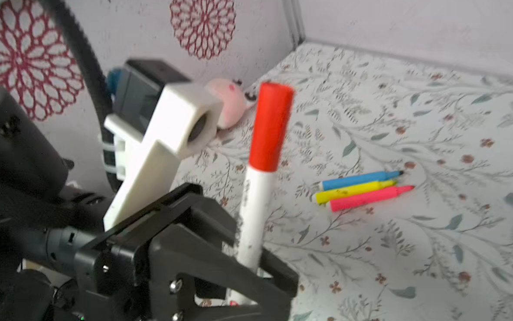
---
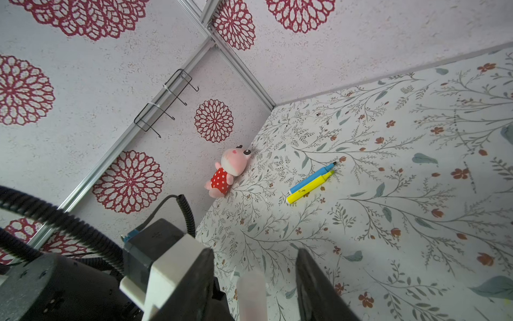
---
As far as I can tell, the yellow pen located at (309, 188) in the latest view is 39.4 cm from the camera.
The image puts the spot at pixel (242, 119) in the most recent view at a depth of 83.5 cm.
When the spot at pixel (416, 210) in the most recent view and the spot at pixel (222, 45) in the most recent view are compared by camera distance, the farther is the spot at pixel (222, 45) in the most recent view.
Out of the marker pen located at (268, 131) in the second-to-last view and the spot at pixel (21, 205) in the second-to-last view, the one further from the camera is the spot at pixel (21, 205) in the second-to-last view.
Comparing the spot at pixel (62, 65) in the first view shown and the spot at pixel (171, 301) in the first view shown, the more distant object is the spot at pixel (62, 65) in the first view shown.
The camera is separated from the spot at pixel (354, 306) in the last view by 23.8 cm.
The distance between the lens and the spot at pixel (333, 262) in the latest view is 28.7 cm.
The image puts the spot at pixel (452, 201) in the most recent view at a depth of 23.0 cm.
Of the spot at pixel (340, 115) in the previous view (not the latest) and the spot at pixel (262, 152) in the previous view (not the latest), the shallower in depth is the spot at pixel (262, 152) in the previous view (not the latest).
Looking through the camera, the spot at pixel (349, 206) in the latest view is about 31.9 cm away.
